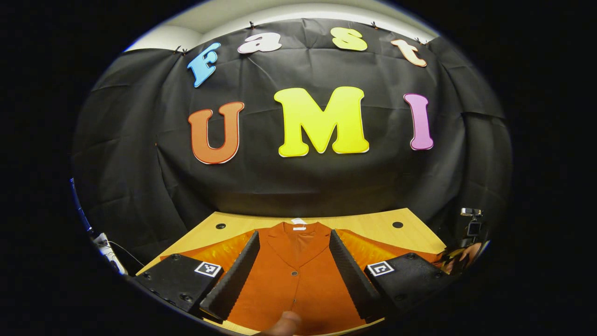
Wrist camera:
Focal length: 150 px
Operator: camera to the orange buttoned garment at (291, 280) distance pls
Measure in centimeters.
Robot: Somewhere near 30.5cm.
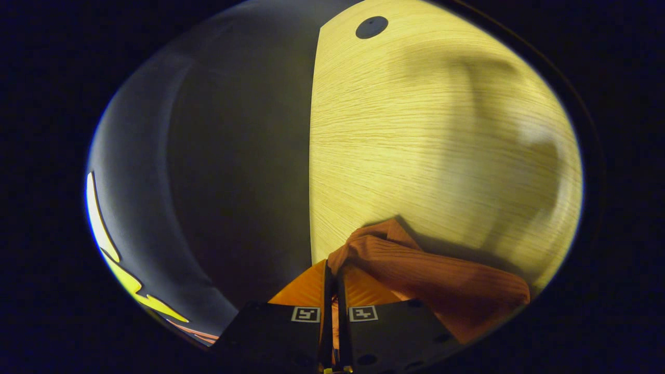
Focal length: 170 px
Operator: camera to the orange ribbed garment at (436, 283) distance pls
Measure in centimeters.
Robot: Somewhere near 8.1cm.
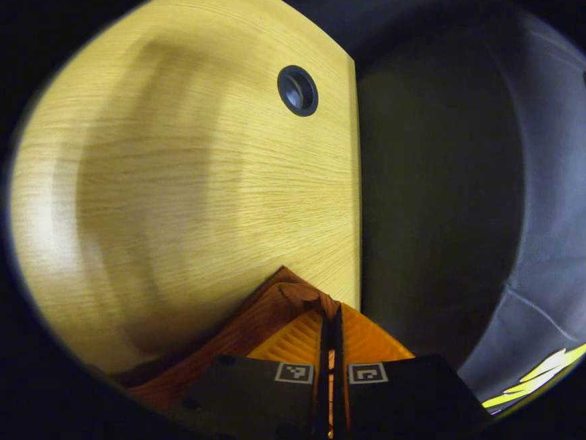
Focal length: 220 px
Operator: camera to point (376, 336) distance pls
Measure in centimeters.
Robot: Somewhere near 9.1cm.
